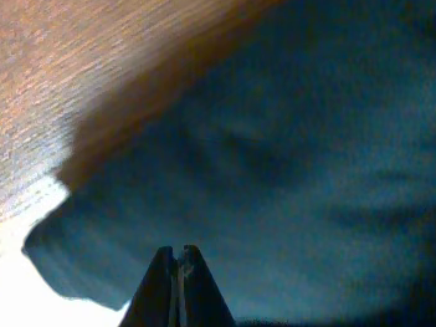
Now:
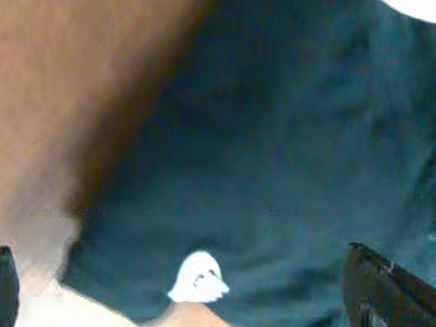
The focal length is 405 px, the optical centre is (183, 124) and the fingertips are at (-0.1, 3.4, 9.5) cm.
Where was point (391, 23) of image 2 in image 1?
out of view
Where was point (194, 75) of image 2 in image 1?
[214, 101]
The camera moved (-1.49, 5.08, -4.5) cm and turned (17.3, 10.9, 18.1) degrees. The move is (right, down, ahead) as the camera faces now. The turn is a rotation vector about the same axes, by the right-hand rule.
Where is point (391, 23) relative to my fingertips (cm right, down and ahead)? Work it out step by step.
Same point in image 1: out of view, so can't triangulate
Estimated depth ≈ 17.5 cm
Right of the camera = (x − centre x) × depth ÷ focal length = (391 − 183) × 17.5 ÷ 405 = 9.0 cm
Down from the camera = (y − centre y) × depth ÷ focal length = (23 − 124) × 17.5 ÷ 405 = -4.4 cm
From the fingertips = (right, down, depth) − fingertips = (9.0, -4.4, 17.5) − (-0.1, 3.4, 9.5) = (9.1, -7.8, 8.0) cm
Would closing now pinch that exact spot? no
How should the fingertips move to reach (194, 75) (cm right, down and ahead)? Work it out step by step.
Same point in image 1: (214, 101)
Lens distortion: small
With the camera's turn undone = (214, 101) rotated by (-17.3, -10.9, -18.1) degrees = (148, 227)
Shift in y = 227 − 75 = 152 px
Pixels from centre = 227 − 124 = 103 px
Depth = (focal length × move down − pixels from centre × move ahead) ÷ shift = (405 × 5.08 − 103 × (-4.5)) ÷ 152 = (2057.4 − (-463.5)) ÷ 152 = 2520.9 ÷ 152 = 16.6 cm
Right of the camera = (x − centre x) × depth ÷ focal length = (194 − 183) × 16.6 ÷ 405 = 0.5 cm
Down from the camera = (y − centre y) × depth ÷ focal length = (75 − 124) × 16.6 ÷ 405 = -2.0 cm
From the fingertips = (right, down, depth) − fingertips = (0.5, -2.0, 16.6) − (-0.1, 3.4, 9.5) = (0.6, -5.4, 7.1) cm
Would closing now pinch that exact spot? no
